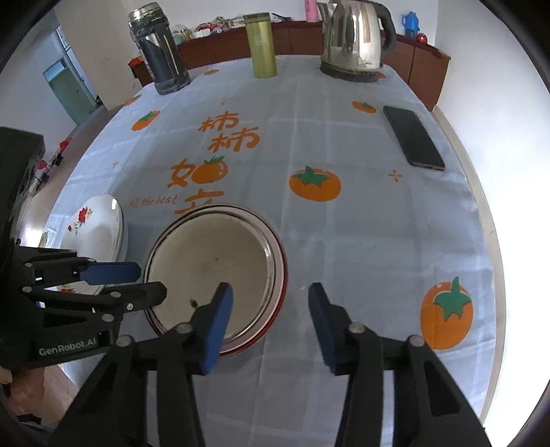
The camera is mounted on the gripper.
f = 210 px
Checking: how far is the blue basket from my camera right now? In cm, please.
no blue basket visible
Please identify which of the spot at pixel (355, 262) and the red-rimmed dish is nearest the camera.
red-rimmed dish
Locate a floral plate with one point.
(100, 227)
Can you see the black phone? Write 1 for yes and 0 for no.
1
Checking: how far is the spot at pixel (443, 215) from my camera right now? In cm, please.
20.7
